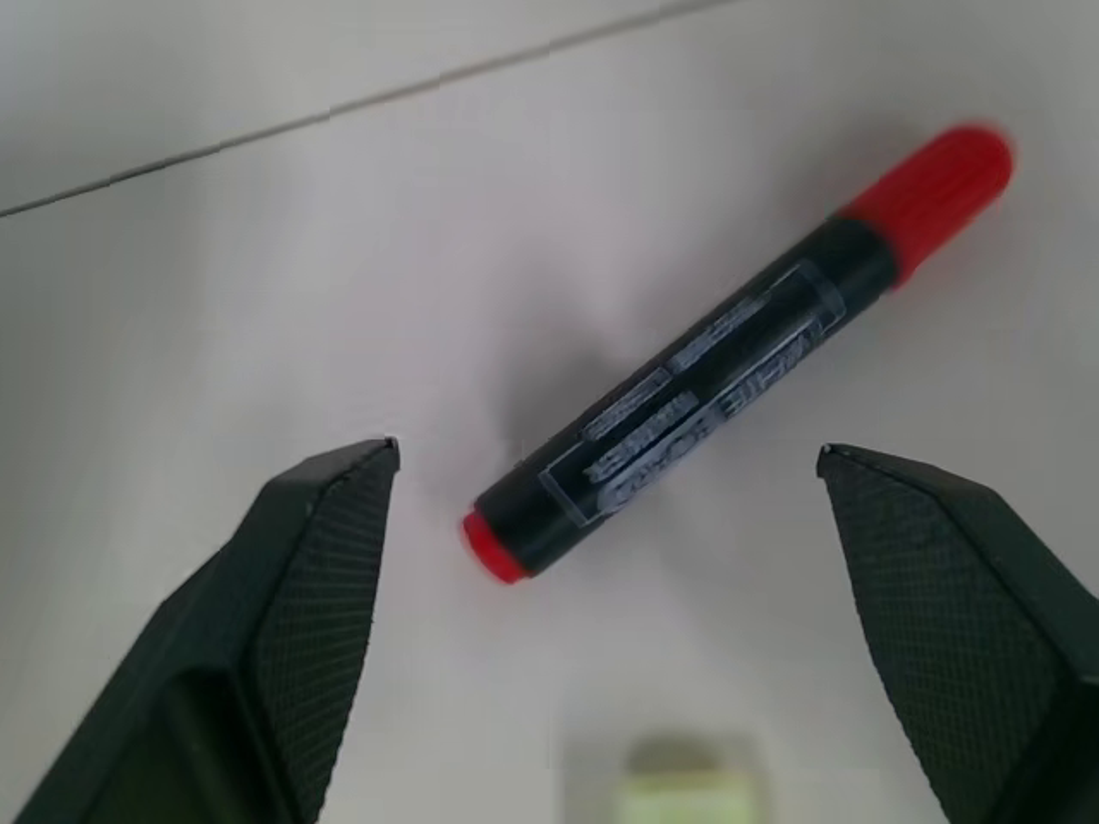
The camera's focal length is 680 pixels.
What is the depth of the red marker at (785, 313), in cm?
12.2
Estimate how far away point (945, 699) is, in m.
0.07
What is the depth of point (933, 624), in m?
0.07
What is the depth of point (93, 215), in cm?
16.2
